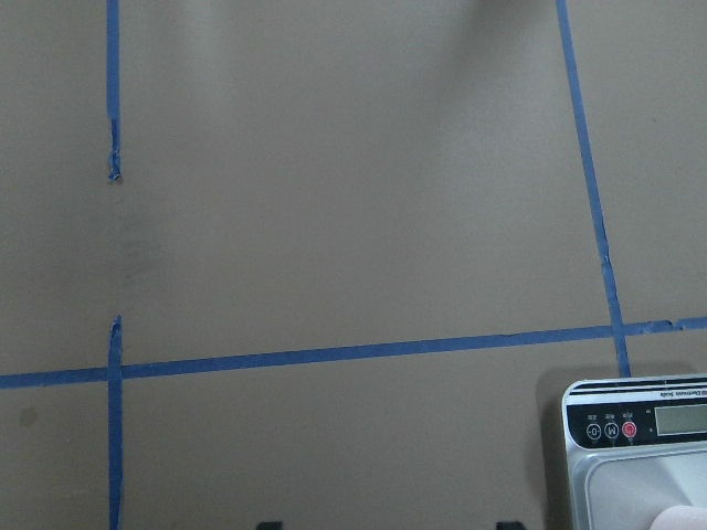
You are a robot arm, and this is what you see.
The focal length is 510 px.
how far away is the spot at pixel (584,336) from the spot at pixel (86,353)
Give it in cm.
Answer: 39.3 centimeters.
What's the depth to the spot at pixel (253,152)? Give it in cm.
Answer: 42.1 centimeters.
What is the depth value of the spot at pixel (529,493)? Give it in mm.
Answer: 400 millimeters.
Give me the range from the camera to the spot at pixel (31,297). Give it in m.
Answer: 0.382 meters.
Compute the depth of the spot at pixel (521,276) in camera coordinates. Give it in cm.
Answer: 43.0 centimeters.
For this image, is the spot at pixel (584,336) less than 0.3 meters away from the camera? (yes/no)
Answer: No.
